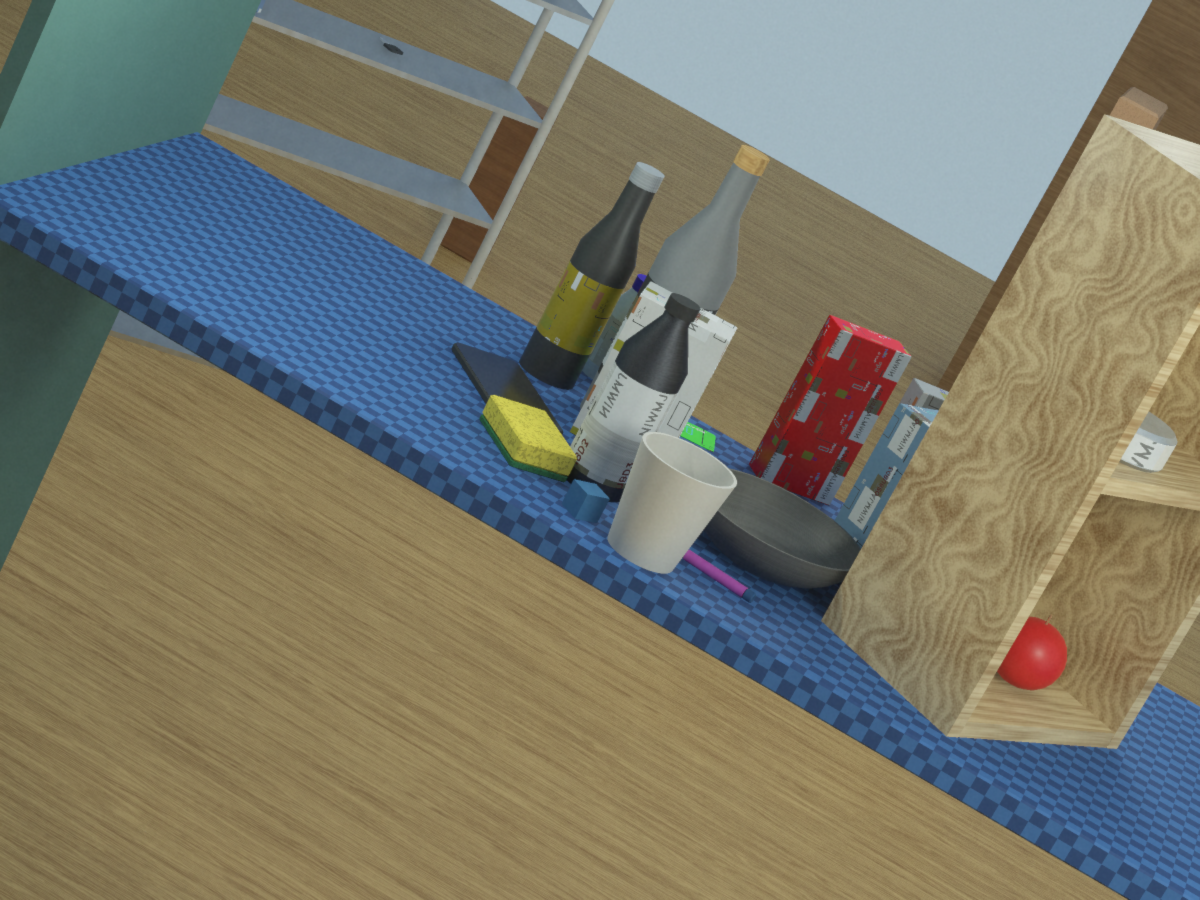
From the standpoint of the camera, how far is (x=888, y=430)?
9.224ft

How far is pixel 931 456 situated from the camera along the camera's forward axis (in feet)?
8.72

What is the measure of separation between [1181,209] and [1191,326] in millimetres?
98

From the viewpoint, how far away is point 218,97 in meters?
4.34

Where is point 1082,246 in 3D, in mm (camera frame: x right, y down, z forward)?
(409, -172, 2570)

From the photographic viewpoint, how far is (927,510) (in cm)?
265.6

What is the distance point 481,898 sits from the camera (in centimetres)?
331.1

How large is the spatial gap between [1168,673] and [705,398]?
93.5cm

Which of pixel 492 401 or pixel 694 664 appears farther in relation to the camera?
pixel 694 664

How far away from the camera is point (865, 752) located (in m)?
4.22

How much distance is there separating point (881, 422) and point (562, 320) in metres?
2.88

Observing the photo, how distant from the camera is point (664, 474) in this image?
102.29 inches

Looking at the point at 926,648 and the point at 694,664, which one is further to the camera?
the point at 694,664

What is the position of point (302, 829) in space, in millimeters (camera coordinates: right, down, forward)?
(-320, 408, 3261)

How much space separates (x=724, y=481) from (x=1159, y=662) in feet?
1.45

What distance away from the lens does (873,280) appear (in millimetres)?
6778

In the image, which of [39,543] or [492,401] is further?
[39,543]
